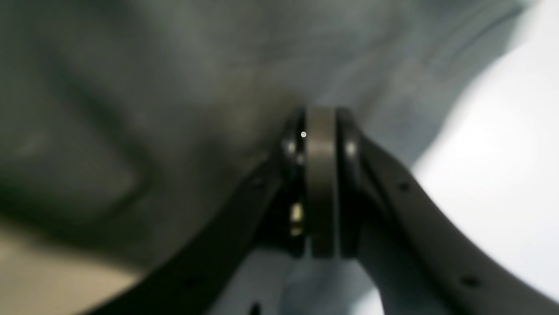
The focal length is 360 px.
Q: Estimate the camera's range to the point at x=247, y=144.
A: 124 mm
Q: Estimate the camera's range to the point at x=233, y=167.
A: 123 mm
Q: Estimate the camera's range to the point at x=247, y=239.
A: 68 mm
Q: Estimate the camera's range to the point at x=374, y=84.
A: 140 mm
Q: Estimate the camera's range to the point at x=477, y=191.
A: 184 mm
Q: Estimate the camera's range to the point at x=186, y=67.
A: 119 mm
